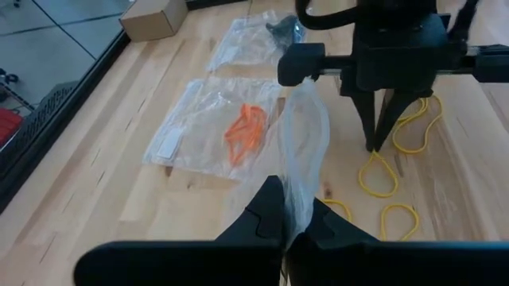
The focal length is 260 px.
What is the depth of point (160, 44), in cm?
52.5
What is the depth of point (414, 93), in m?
0.216
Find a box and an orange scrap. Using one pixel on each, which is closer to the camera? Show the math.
Box: at (153, 18), depth ≈ 50.7 cm
Orange scrap: at (244, 132), depth ≈ 31.9 cm
Compare the depths: 31.9 < 50.7
Closer to the camera: orange scrap
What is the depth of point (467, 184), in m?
0.227
